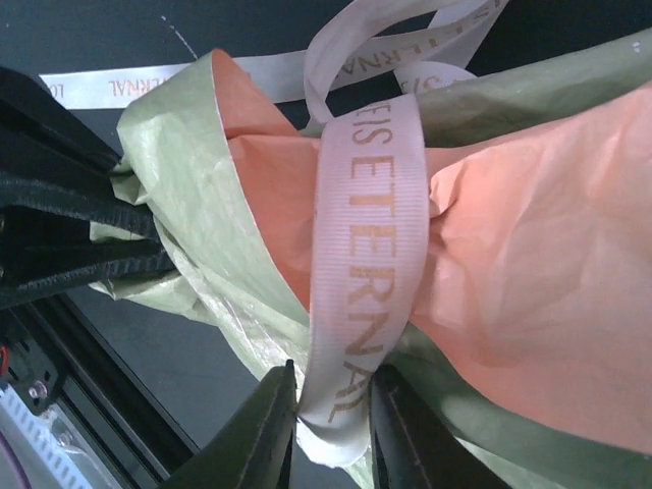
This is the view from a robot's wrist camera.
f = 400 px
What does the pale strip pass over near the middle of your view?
gathered green and pink paper

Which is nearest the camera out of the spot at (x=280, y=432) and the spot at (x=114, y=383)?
the spot at (x=280, y=432)

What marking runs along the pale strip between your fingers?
gold capital lettering, including "ETERNAL"

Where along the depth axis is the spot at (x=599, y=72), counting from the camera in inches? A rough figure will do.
3 inches

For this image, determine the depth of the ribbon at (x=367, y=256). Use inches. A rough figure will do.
3 inches

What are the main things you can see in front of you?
ribbon, wrapping paper, black gripper fingers

